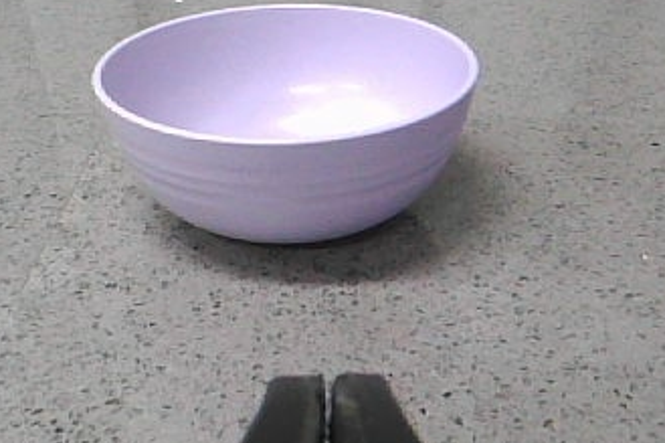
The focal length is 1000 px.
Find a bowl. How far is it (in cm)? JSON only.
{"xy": [279, 124], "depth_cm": 41.0}
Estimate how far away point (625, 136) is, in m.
0.436
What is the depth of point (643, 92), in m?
0.480
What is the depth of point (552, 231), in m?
0.366
